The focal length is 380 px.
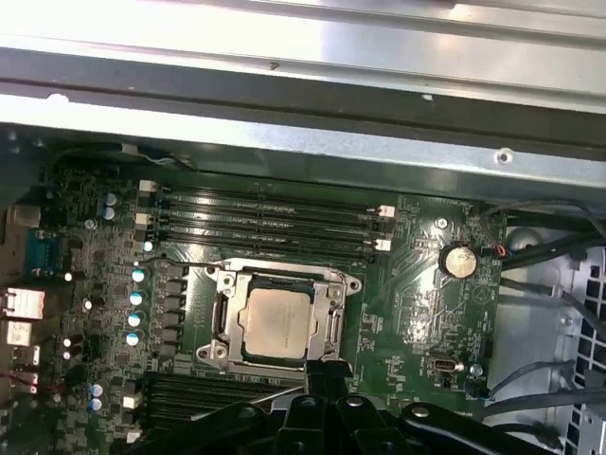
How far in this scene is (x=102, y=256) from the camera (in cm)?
24.8

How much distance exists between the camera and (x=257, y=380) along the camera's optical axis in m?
0.250

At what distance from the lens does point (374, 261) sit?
0.797ft

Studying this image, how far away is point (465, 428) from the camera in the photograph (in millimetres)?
103

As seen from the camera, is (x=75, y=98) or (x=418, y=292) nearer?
(x=75, y=98)

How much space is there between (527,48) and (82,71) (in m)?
0.293

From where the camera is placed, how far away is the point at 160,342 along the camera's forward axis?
9.82 inches

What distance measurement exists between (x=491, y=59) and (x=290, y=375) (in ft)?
0.869

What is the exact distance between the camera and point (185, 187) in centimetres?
24.6

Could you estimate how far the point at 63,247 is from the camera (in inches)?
9.77

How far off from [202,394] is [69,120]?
205 millimetres

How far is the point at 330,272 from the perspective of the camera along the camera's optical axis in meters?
0.247

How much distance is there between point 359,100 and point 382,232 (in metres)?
0.146

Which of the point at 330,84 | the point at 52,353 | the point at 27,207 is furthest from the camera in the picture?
the point at 52,353

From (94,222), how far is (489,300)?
26.9 centimetres

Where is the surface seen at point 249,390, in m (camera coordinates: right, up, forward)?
(-0.035, -0.105, 0.250)

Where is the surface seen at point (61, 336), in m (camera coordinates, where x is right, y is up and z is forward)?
(-0.161, -0.069, 0.248)

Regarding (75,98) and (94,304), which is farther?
(94,304)

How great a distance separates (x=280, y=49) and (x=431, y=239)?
0.171m

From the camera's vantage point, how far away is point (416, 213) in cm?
24.8

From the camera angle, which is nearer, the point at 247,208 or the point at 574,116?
the point at 574,116

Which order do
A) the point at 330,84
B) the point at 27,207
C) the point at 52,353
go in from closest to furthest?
the point at 330,84
the point at 27,207
the point at 52,353

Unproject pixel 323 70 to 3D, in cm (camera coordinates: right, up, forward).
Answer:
(1.6, 11.8, 27.2)
